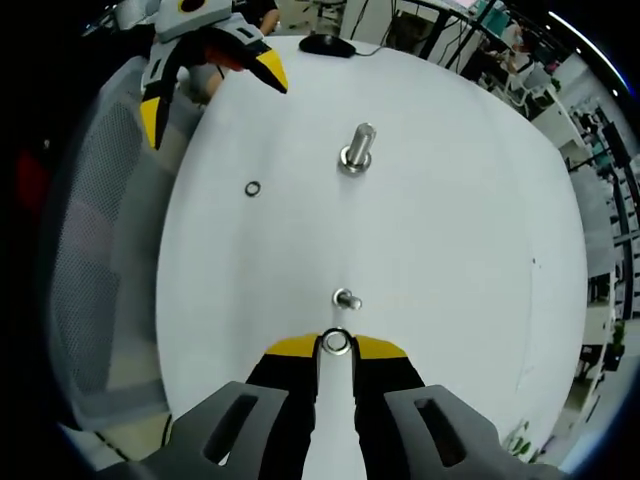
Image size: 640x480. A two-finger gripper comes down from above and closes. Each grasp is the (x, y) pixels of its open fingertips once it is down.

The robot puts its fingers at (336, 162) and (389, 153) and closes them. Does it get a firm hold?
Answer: Yes

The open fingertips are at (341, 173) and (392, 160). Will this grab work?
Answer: No

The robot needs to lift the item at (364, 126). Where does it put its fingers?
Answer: [[341, 143], [377, 153]]

